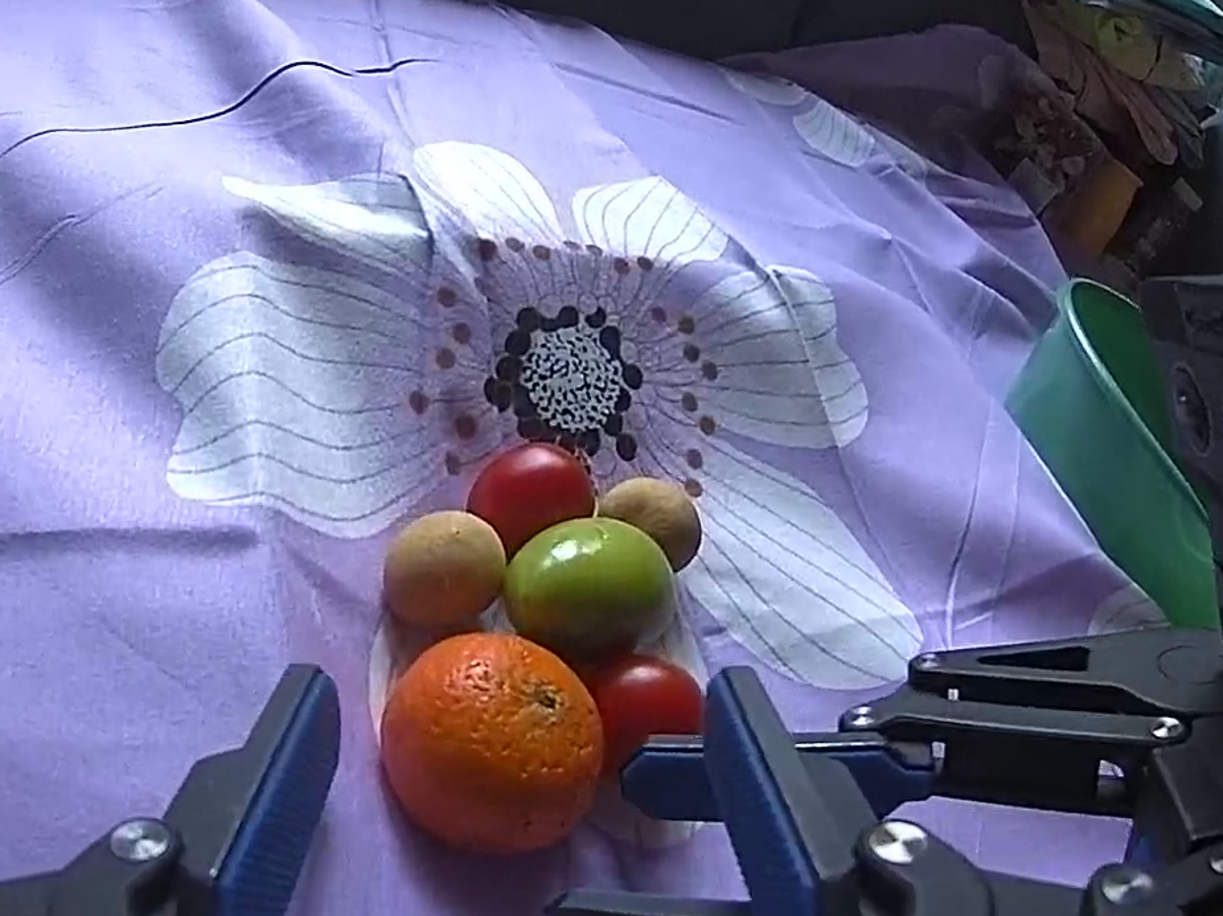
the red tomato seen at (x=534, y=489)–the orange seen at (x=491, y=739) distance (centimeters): 7.4
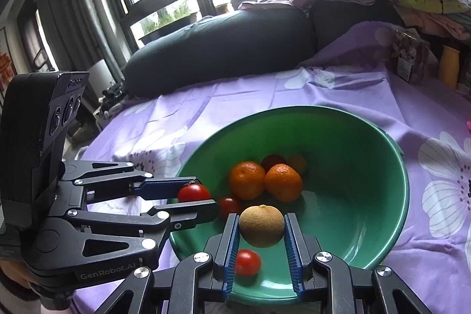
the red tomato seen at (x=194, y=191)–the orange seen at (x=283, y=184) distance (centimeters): 9.1
